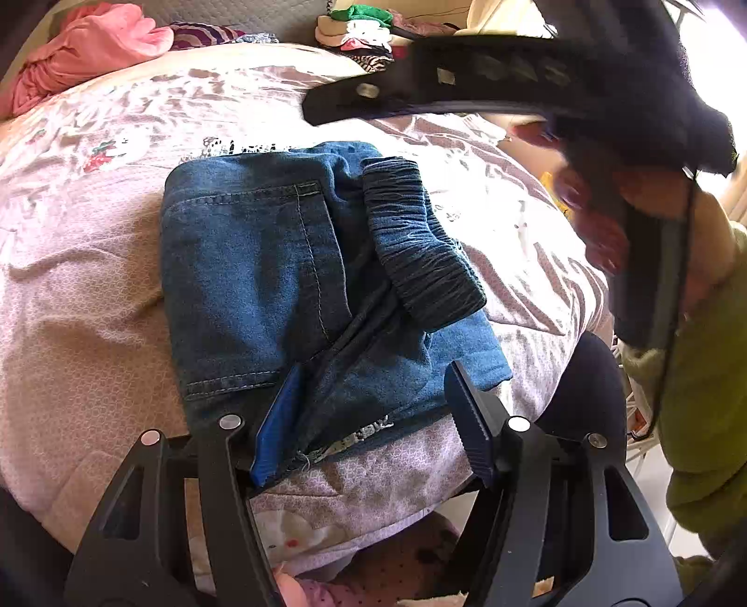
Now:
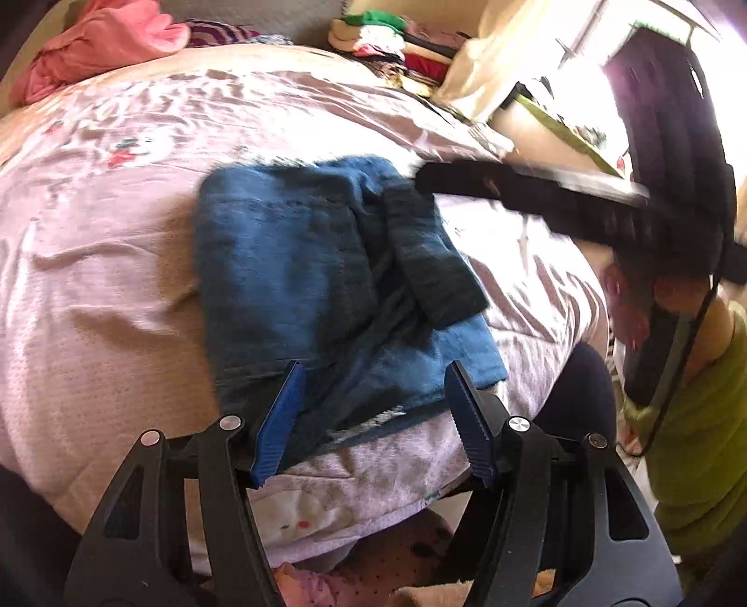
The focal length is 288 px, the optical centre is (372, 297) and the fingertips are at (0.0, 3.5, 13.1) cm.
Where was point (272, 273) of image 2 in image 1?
[239, 274]
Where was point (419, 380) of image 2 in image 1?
[406, 389]
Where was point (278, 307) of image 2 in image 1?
[245, 313]
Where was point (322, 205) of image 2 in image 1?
[293, 195]
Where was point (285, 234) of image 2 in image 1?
[254, 229]
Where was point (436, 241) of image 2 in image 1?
[423, 229]
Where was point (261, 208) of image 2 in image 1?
[228, 202]
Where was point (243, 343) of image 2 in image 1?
[210, 353]
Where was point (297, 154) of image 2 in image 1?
[271, 143]
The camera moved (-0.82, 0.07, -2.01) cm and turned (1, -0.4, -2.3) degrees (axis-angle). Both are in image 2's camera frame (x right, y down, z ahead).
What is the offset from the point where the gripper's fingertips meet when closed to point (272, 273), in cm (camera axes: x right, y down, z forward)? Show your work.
In image 1: (239, 274)
Lens distortion: too large to triangulate
Depth ≈ 13.3 cm
Right of the camera ≈ -4.8 cm
Down from the camera ≈ -1.1 cm
From the fingertips = (right, down, depth) - fingertips = (-4.8, -1.1, 13.3) - (0.0, 3.5, 13.1) = (-4.8, -4.6, 0.2) cm
Between the fingers? no
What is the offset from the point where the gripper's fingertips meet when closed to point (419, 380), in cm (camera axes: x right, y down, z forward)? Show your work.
In image 1: (406, 389)
Lens distortion: small
Corrected for the turn = (406, 389) rotated by (-1, 0.4, 2.3) degrees = (404, 396)
Disparity in y = 396 - 380 = 16 px
Pixels from centre = 396 - 297 = 99 px
Depth = (focal length * move down - pixels from centre * move ahead) / disparity = (288 * 0.07 - 99 * (-2.01)) / 16 = (20.16 - (-198.99)) / 16 = 219.15 / 16 = 13.7 cm
Right of the camera ≈ 2.3 cm
Down from the camera ≈ 4.1 cm
From the fingertips = (right, down, depth) - fingertips = (2.3, 4.1, 13.7) - (0.0, 3.5, 13.1) = (2.3, 0.6, 0.6) cm
Between the fingers? maybe
